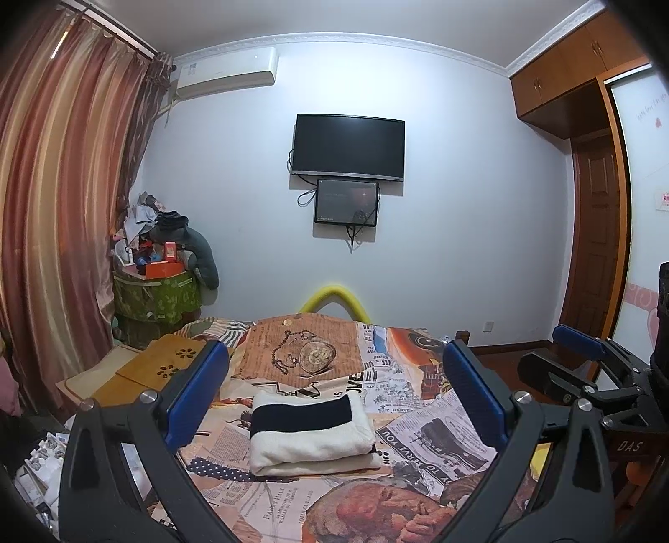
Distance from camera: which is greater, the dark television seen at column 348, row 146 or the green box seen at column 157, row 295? dark television
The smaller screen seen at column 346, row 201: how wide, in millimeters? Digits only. 402
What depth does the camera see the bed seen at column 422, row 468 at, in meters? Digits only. 0.330
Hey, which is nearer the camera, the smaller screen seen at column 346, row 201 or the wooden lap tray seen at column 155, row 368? wooden lap tray
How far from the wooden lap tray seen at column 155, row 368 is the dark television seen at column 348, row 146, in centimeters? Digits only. 158.5
